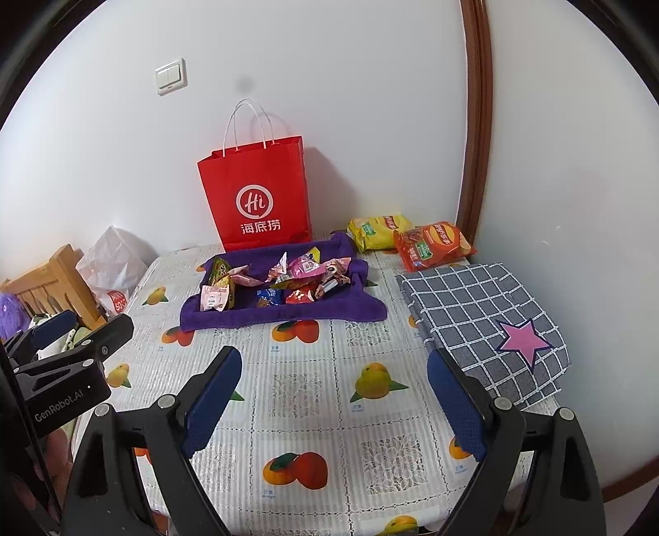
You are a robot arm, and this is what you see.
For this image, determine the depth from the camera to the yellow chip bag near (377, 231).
60.3 centimetres
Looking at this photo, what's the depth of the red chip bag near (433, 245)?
54.3 centimetres
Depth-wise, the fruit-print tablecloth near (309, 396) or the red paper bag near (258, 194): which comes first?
The fruit-print tablecloth
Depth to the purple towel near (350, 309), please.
43.9 centimetres
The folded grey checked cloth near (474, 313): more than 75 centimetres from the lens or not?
No
